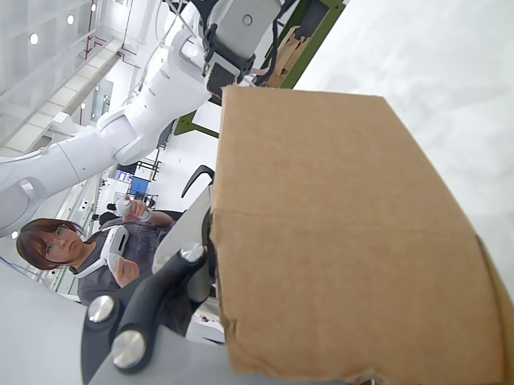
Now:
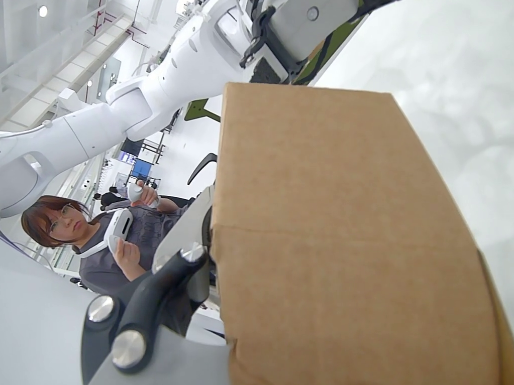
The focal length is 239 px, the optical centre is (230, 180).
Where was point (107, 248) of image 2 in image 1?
[105, 266]
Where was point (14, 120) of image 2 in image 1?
[9, 146]
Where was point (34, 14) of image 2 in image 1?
[26, 42]
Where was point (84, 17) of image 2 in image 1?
[74, 42]
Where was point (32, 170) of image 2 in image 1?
[24, 192]
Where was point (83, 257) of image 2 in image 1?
[80, 277]
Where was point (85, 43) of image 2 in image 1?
[76, 67]
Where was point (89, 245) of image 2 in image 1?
[86, 264]
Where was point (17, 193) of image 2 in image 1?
[10, 215]
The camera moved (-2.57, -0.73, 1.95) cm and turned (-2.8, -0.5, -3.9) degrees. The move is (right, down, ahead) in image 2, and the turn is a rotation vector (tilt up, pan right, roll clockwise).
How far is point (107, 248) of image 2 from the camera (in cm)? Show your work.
Match in image 1: (105, 266)
Lens distortion: small
With the camera's turn undone = (105, 266) rotated by (2.8, 0.5, 3.9) degrees = (104, 244)
Parallax in y = 244 - 248 = -4 px, too small to triangulate
Estimated depth ≈ 84.4 cm
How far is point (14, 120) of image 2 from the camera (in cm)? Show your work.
Match in image 1: (9, 146)
Lens distortion: too large to triangulate
Estimated depth ≈ 429.6 cm
